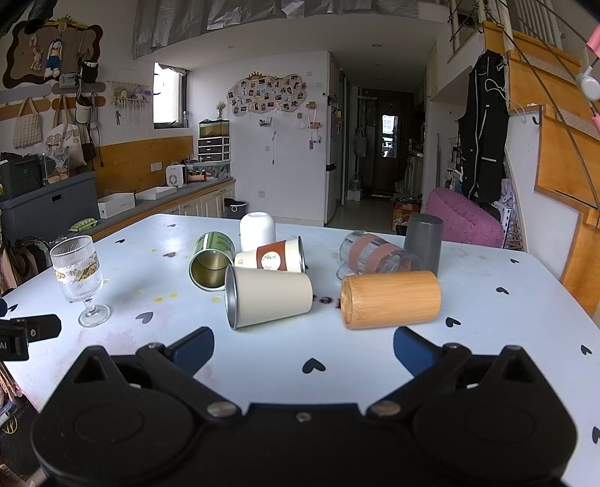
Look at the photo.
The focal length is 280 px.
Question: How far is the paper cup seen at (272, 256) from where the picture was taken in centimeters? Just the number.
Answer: 40.5

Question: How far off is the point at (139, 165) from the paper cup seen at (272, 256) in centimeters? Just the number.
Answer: 258.4

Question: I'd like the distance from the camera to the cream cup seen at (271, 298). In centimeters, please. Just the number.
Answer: 33.0

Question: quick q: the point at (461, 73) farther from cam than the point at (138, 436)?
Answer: yes

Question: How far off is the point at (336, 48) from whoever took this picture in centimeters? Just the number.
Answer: 215.9

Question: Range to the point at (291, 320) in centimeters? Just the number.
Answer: 36.7

